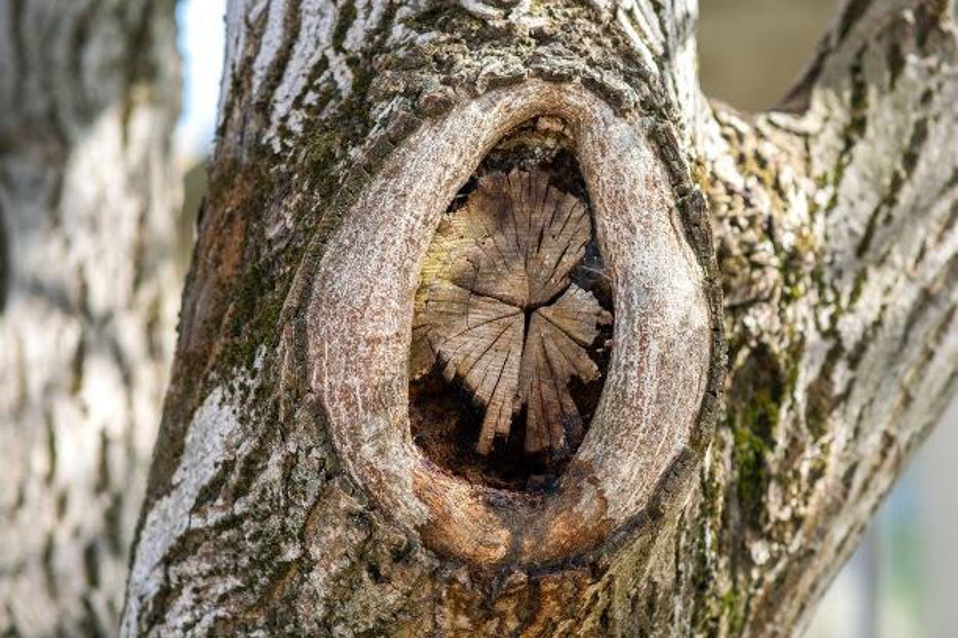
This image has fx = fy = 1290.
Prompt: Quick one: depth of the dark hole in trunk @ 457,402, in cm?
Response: 63.2 cm

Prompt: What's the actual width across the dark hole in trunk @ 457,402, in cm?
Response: 9.6 cm

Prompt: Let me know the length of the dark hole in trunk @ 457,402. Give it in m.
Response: 0.180 m

